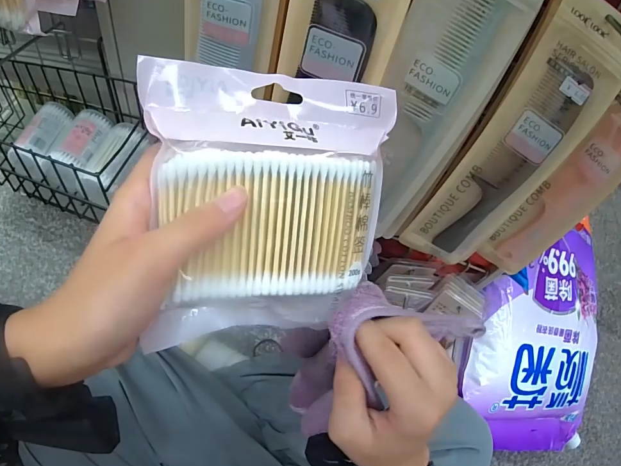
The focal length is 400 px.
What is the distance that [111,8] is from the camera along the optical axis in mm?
268

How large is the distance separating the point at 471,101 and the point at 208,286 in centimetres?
20.3

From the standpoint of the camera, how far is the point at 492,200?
307mm

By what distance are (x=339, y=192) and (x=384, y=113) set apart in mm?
62

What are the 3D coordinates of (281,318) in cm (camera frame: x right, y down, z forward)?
(-1.7, 5.1, 23.0)

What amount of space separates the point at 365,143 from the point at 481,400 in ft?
1.65

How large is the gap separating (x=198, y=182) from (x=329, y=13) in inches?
6.04

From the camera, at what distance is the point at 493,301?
1.879 feet

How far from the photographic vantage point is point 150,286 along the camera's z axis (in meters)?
0.15

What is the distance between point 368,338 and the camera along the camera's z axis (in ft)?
0.70

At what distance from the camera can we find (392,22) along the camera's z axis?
20.5 centimetres

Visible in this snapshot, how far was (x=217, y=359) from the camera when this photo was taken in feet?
1.72

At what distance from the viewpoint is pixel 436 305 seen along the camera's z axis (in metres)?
0.48

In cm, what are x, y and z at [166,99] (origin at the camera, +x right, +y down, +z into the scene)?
(-7.0, -6.7, 17.8)

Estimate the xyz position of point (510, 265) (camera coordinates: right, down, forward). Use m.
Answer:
(0.222, 0.037, 0.391)

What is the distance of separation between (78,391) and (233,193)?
5.57 inches

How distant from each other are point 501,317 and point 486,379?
0.316 ft

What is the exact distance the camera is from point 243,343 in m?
0.62
